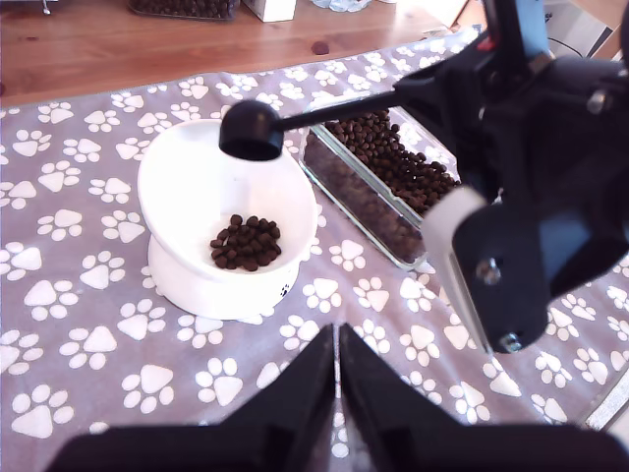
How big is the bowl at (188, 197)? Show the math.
True size ≈ 15.1 cm
Edge pixels: (214, 119), (246, 318)
Size in the image = √((246 − 214)² + (318 − 119)²) = 202 px
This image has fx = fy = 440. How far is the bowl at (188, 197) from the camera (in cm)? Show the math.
Distance from the camera = focal length × true size / size in the image = 440 × 15.1 / 202 = 32.9 cm
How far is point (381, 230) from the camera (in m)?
0.395
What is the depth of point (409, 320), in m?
0.370
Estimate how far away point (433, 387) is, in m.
0.338
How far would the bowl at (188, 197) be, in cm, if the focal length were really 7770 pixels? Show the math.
Distance from the camera = focal length × true size / size in the image = 7770 × 15.1 / 202 = 580.8 cm
